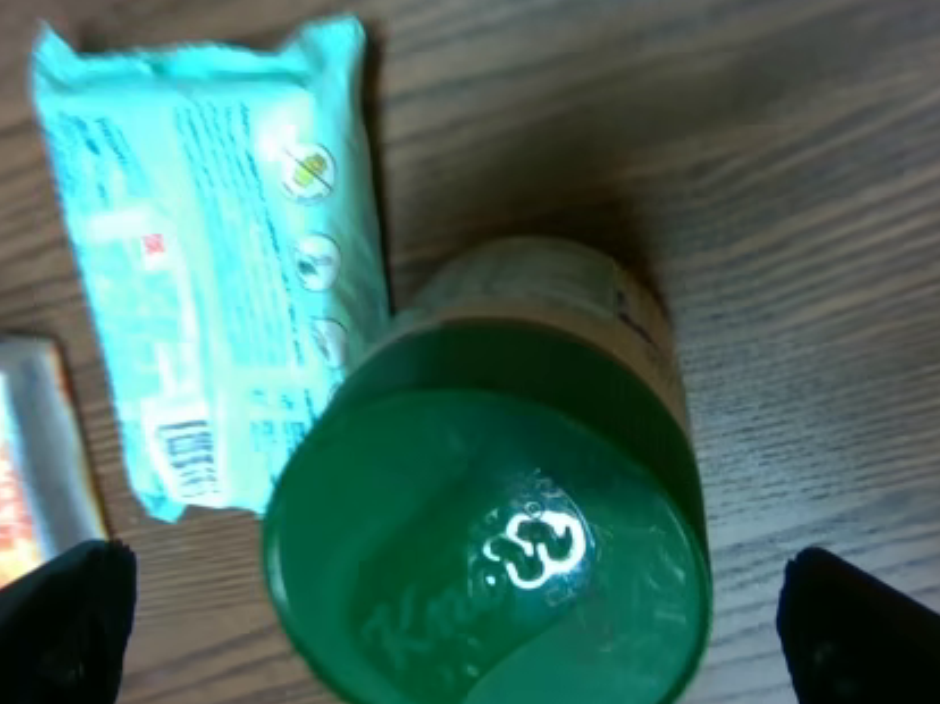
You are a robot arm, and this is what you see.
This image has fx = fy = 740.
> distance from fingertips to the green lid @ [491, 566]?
about 0.009 metres
